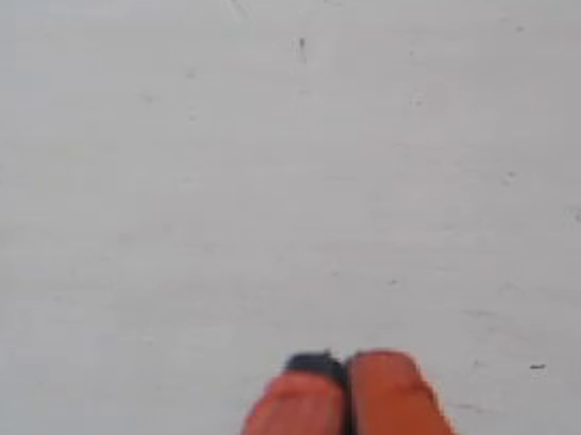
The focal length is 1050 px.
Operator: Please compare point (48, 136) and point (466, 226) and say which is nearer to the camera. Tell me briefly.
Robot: Point (466, 226) is closest.
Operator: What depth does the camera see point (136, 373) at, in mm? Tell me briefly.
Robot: Close to 366 mm.
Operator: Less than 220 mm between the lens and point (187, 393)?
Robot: no
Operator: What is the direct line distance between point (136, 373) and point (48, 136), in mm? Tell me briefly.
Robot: Estimated: 159 mm.
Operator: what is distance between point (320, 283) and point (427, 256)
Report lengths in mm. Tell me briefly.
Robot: About 42 mm.
